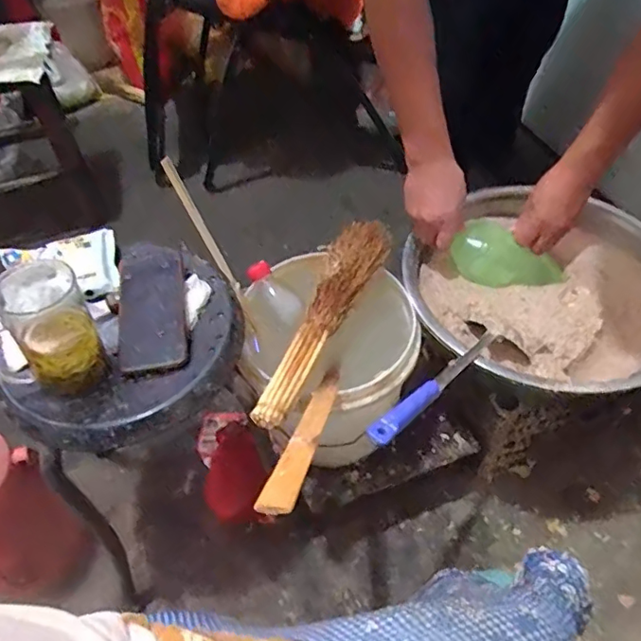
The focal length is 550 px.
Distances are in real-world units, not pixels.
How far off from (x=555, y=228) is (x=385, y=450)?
428 millimetres

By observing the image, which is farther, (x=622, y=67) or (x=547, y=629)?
(x=622, y=67)

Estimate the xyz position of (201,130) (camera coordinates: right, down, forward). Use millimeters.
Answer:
(-345, -550, 1589)

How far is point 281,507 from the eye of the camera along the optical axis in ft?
1.372

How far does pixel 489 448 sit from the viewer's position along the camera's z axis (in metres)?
0.937

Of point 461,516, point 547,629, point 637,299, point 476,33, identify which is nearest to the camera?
point 547,629

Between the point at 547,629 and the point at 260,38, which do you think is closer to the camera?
the point at 547,629

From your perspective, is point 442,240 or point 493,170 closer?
point 442,240

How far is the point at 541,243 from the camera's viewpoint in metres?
0.819

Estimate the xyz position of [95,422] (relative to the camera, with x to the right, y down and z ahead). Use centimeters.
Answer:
(-23.5, 10.7, 57.3)

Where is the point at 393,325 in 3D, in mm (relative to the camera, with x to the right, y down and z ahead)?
(147, 10, 1105)

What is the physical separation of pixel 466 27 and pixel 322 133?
802 mm

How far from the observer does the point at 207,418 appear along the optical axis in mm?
1094

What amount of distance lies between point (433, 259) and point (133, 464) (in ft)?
2.230

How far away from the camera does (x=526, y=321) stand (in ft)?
2.619

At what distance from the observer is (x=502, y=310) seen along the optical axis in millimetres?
819

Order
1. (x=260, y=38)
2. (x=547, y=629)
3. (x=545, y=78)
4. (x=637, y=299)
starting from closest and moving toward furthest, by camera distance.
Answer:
1. (x=547, y=629)
2. (x=637, y=299)
3. (x=545, y=78)
4. (x=260, y=38)

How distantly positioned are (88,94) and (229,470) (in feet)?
4.431

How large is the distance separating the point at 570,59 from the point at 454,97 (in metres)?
0.311

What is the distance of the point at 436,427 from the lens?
897 millimetres

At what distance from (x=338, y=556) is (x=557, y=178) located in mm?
702

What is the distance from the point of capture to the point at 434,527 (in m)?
0.955

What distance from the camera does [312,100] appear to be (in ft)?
5.747
